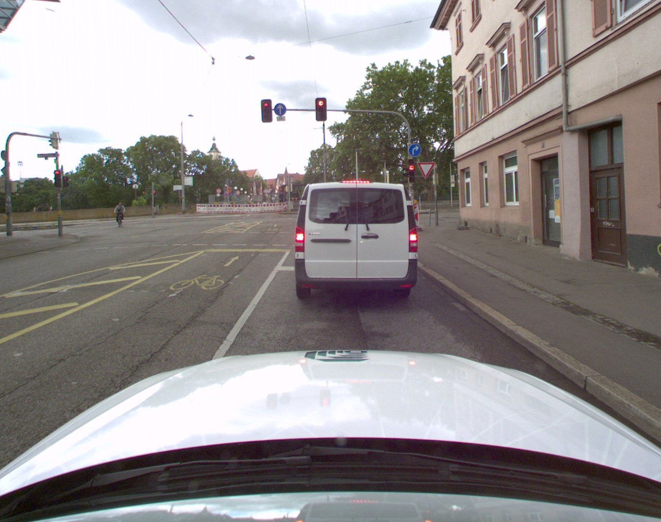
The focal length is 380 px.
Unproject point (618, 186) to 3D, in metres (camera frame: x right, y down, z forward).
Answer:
(6.11, -1.57, 7.96)

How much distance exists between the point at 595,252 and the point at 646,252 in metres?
1.82

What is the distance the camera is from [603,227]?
8646 mm

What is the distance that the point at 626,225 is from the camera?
759cm

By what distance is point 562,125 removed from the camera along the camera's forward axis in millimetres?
9077

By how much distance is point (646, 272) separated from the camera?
23.9 ft

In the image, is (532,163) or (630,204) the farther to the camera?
(532,163)

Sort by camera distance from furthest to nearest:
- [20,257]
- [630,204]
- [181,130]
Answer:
[181,130] → [20,257] → [630,204]

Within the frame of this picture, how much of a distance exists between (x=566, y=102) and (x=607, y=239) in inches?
131

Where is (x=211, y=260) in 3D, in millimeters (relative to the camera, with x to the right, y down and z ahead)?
(-3153, -64, 10256)

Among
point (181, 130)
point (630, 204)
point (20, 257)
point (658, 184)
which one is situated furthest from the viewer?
point (181, 130)

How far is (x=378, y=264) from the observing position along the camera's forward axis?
221 inches

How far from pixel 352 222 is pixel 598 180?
668cm

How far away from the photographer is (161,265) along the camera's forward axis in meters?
9.67

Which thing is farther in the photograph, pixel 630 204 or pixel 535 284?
pixel 630 204

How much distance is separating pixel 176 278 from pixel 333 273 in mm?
3976

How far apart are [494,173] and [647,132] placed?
288 inches

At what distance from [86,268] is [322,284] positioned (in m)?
7.00

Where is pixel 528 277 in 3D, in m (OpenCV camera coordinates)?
(3.82, 0.28, 7.50)

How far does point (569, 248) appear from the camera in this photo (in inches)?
373

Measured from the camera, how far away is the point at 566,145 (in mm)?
9148

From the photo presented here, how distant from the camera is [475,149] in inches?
615

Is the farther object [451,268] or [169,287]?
[451,268]
